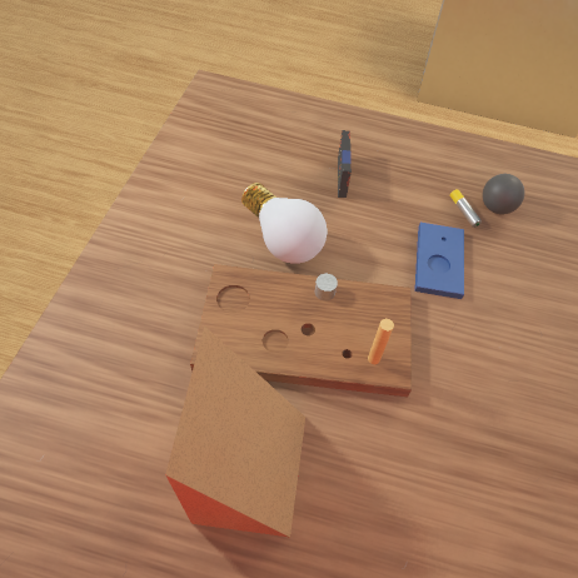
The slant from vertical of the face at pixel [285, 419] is 29 degrees.
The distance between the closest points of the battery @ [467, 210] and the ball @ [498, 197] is 13 mm.
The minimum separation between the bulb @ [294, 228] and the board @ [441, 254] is 88 mm.
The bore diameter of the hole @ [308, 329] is 12 mm.
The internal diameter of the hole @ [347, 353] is 8 mm.
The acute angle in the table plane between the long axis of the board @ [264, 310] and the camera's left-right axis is 7 degrees.
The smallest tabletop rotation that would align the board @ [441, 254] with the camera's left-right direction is 80 degrees.
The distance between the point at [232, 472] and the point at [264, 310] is 159 mm.
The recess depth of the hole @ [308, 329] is 7 mm.
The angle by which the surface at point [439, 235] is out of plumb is 88 degrees.
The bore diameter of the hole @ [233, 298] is 28 mm.
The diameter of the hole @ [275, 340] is 21 mm.
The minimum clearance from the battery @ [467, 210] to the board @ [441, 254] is 13 mm.
